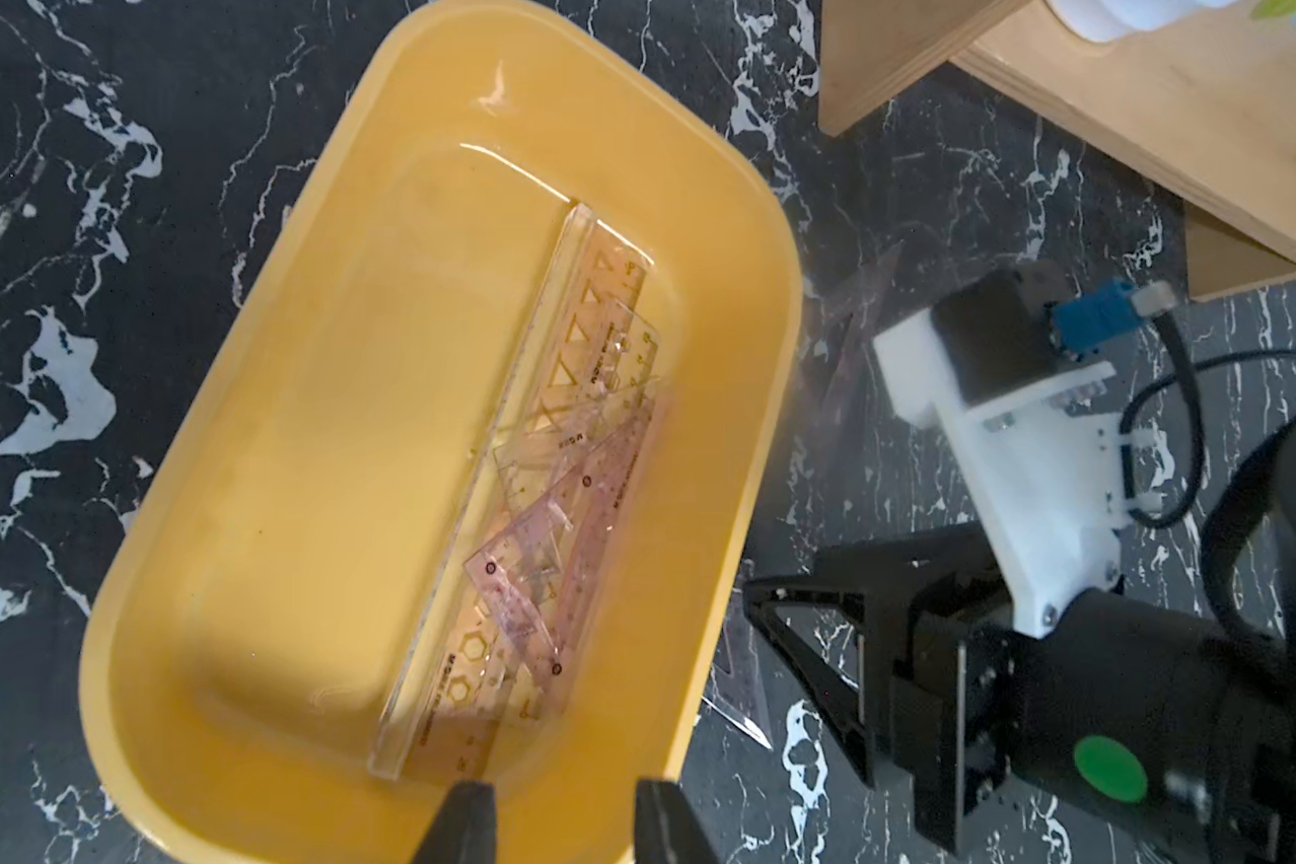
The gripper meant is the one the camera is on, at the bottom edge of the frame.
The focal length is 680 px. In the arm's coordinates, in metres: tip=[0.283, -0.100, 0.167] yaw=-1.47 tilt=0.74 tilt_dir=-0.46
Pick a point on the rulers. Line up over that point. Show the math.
Rulers: at (546, 492)
Going straight down, the gripper lands at: (571, 818)
Error right in the picture ≈ 0.061 m (measured parallel to the ground, though from here the point appears left of the landing spot)
Error up in the picture ≈ 0.052 m
Picture right, in the arm's axes = (cos(yaw), sin(yaw)) = (cos(-1.47), sin(-1.47)) = (0.101, -0.995)
Picture up, in the arm's axes = (-sin(yaw), cos(yaw)) = (0.995, 0.101)
Move = error right × picture right + error up × picture up = 0.061 × (0.101, -0.995) + 0.052 × (0.995, 0.101) = (0.058, -0.055) m
Target = tip + move = (0.283, -0.100) + (0.058, -0.055) = (0.341, -0.155) m
Distance to move = √(0.058² + (-0.055)²) = 0.080 m
Lined up before the move (within 0.02 m)? 0.080 ≥ 0.02, so no
